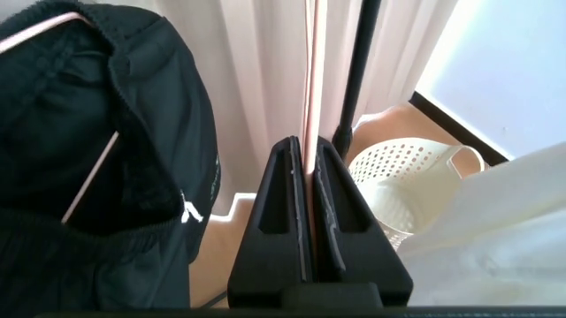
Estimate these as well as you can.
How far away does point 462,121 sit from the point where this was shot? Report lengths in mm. 1335 mm.
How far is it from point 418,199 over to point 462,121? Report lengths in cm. 47.2 cm.
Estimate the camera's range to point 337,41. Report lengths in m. 0.926 m.
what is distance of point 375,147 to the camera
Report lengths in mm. 1080 mm.
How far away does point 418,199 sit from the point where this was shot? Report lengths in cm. 117.7 cm.
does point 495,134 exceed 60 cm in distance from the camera Yes.
